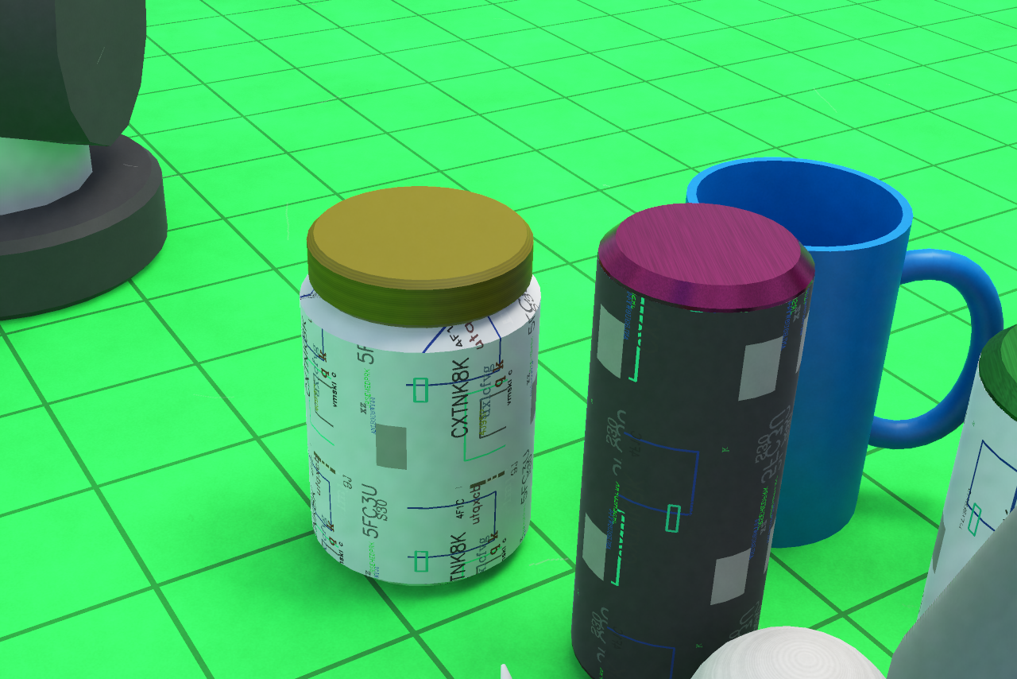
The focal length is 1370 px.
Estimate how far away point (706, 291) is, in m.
0.314
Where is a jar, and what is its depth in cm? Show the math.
Location: (420, 382)
Edges: (420, 186), (420, 585)
Apparent span = 585 − 186 = 399 px
Physical span ≈ 12.1 cm
Depth = focal length × physical span ÷ apparent span = 1370 × 12.1 ÷ 399 = 41.5 cm
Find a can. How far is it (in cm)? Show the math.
Location: (684, 434)
Edges: (585, 436), (785, 450)
Apparent span = √((785 − 585)² + (450 − 436)²) = 200 px
Physical span ≈ 5.1 cm
Depth = focal length × physical span ÷ apparent span = 1370 × 5.1 ÷ 200 = 34.9 cm
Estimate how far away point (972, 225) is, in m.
0.662
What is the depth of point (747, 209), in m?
0.454
